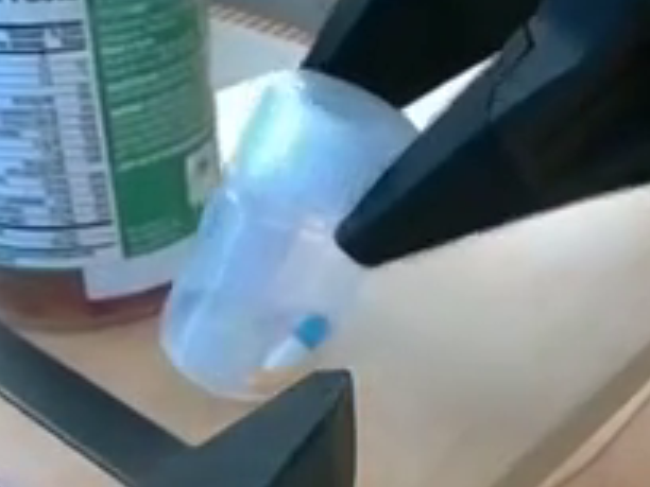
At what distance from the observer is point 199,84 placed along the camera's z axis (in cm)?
23.4

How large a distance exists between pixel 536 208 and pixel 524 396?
0.047m

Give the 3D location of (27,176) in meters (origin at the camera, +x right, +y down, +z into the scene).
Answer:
(-0.060, -0.014, 0.224)

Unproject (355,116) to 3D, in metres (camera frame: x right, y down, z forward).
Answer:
(0.006, -0.023, 0.191)

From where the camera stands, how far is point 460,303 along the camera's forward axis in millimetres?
244

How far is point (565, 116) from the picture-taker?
0.568 ft

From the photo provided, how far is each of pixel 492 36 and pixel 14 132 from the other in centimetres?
10.2

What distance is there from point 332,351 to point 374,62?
6.4cm

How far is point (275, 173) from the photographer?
190mm

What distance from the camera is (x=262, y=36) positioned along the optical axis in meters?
3.283

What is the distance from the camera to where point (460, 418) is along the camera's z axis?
0.207 metres

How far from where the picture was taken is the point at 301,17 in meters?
3.430

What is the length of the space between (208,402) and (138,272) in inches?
1.50

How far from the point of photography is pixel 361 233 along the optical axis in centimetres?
18.7

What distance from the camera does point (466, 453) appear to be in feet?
0.652

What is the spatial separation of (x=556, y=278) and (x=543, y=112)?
8.9 cm

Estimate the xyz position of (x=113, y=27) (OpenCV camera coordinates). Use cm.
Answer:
(-4.1, -4.3, 21.2)
